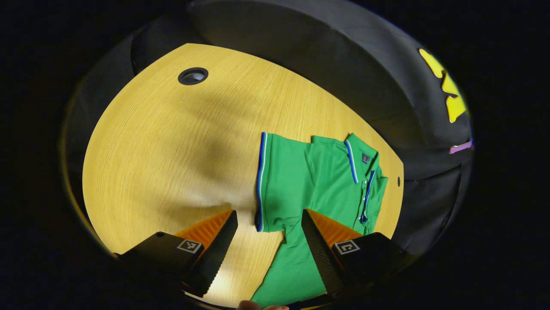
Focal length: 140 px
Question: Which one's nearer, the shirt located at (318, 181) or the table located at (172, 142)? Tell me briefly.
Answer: Pretty sure it's the table.

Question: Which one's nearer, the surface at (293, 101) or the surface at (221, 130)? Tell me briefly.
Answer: Pretty sure it's the surface at (221, 130).

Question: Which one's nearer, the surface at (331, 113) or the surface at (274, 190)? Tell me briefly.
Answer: Pretty sure it's the surface at (274, 190).

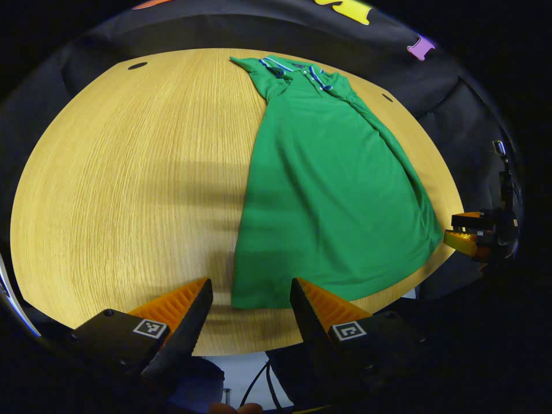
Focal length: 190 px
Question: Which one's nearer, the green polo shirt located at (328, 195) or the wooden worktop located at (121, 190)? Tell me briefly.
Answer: Pretty sure it's the wooden worktop.

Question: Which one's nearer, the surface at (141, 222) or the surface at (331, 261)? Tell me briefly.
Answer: Pretty sure it's the surface at (141, 222).

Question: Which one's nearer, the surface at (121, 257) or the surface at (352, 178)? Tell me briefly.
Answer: Pretty sure it's the surface at (121, 257).

